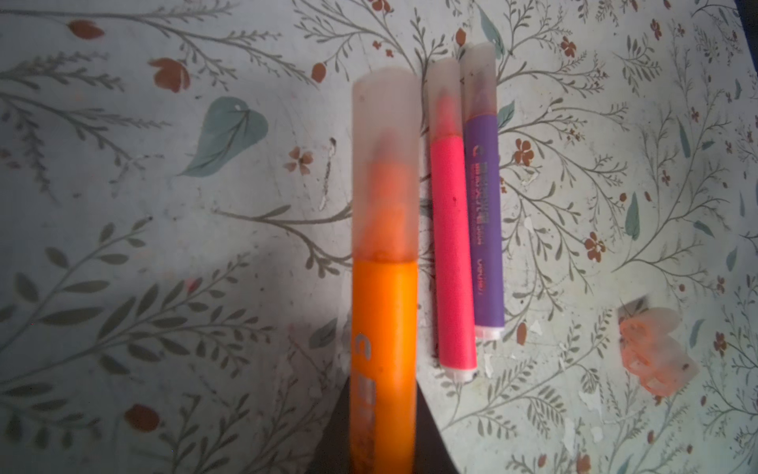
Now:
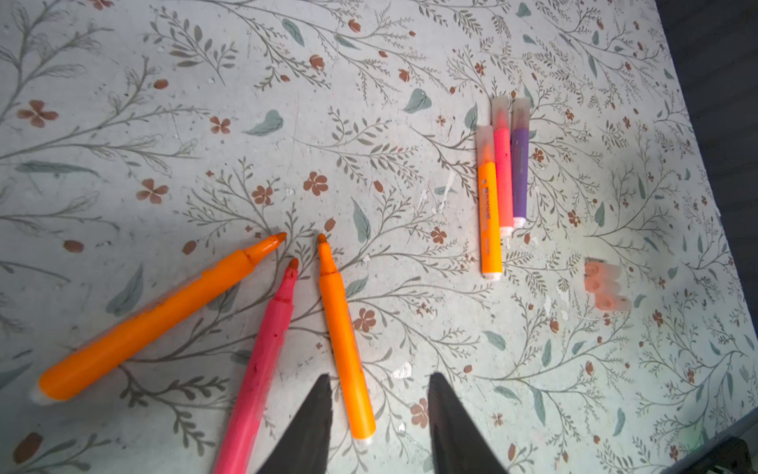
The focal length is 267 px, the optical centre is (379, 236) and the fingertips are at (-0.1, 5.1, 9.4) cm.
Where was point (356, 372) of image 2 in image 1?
out of view
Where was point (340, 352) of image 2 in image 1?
out of view
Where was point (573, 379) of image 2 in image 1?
out of view
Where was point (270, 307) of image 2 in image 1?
out of view
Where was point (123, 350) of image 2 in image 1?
out of view
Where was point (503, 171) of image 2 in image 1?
[451, 238]
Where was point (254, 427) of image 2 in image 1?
out of view
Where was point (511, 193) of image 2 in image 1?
[470, 277]
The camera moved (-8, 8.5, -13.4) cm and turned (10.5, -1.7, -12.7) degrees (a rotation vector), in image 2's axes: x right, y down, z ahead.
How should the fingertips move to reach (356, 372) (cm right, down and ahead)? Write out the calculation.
Same point in image 1: out of view, so can't triangulate
Depth by eye ≈ 16.5 cm
Right of the camera ≈ -1.4 cm
Down from the camera ≈ 7.8 cm
Offset = (right, down, depth) - fingertips = (-1.4, 7.8, 16.5) - (-0.1, 5.1, 9.4) = (-1.3, 2.7, 7.1) cm
Would the fingertips close on that exact spot? no
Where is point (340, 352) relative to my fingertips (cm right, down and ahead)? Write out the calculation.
Same point in image 1: out of view, so can't triangulate
Depth by eye ≈ 16.5 cm
Right of the camera ≈ -2.4 cm
Down from the camera ≈ 6.7 cm
Offset = (right, down, depth) - fingertips = (-2.4, 6.7, 16.5) - (-0.1, 5.1, 9.4) = (-2.3, 1.6, 7.1) cm
Would the fingertips close on that exact spot? no
